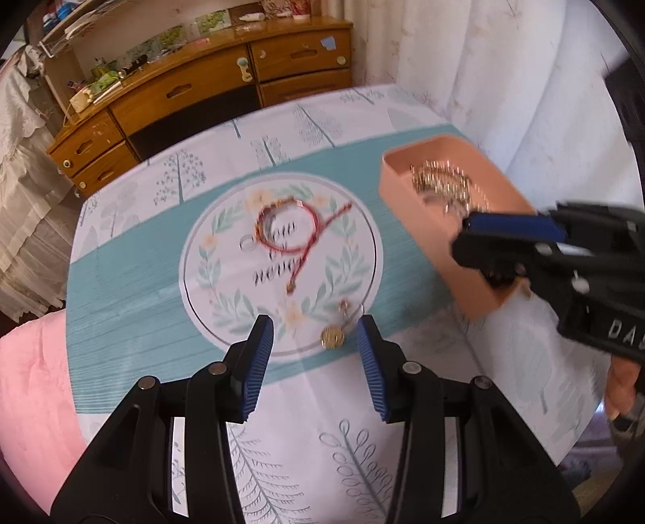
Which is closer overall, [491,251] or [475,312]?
[491,251]

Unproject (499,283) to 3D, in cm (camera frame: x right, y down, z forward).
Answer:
(17.6, 2.8, 19.0)

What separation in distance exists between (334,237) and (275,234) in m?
0.06

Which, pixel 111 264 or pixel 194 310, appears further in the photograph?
pixel 111 264

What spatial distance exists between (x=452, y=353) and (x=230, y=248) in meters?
0.23

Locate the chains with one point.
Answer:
(441,181)

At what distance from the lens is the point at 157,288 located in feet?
0.74

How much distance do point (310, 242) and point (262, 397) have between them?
148 millimetres

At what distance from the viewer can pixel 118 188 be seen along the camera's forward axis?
31.4 cm

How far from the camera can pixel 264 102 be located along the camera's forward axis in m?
0.74

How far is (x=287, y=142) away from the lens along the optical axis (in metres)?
0.31

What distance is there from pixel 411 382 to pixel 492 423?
0.101ft

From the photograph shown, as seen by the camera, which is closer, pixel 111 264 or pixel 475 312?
pixel 475 312

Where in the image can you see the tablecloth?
(132, 306)

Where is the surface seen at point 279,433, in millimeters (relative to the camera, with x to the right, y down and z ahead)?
(-29, 144, 159)

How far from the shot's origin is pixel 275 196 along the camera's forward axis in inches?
10.58

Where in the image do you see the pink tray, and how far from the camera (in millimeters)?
(402, 190), 212 millimeters

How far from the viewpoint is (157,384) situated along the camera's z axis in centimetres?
6.3

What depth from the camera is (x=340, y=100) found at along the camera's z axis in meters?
0.37

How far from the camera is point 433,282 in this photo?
0.21m
